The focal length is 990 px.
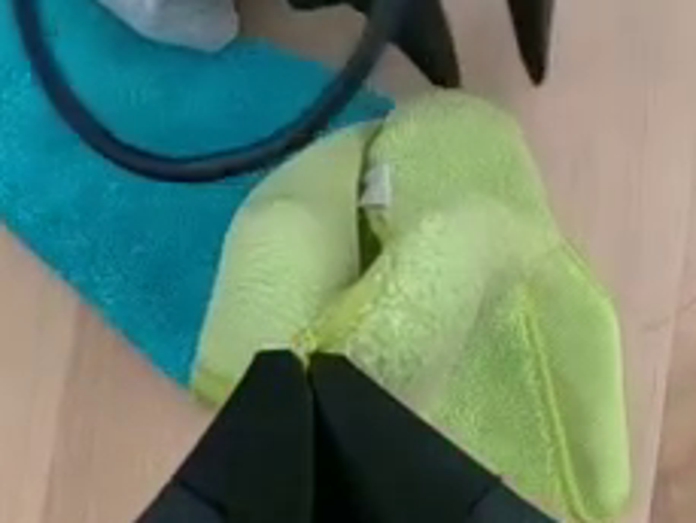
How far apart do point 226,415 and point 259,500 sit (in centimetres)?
1.9

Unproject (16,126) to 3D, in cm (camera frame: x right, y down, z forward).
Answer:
(-13.2, -5.4, 38.1)

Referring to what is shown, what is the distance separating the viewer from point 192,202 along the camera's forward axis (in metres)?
0.39

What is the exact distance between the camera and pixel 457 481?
79 mm

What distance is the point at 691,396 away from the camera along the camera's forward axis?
0.40 metres

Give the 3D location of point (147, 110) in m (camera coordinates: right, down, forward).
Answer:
(-0.080, -0.060, 0.386)

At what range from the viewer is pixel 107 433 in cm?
38.9

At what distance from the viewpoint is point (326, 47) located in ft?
1.31

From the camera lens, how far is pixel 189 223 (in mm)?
386

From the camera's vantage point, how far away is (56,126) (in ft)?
1.26

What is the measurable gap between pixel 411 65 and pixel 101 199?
135mm

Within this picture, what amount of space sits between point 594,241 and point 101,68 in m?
0.21

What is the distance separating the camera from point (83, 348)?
390 millimetres

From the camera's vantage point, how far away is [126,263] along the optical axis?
0.38m

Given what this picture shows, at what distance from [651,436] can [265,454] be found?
0.34 m

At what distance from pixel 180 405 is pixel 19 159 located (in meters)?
0.12

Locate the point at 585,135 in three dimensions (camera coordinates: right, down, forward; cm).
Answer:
(9.2, -5.0, 40.6)
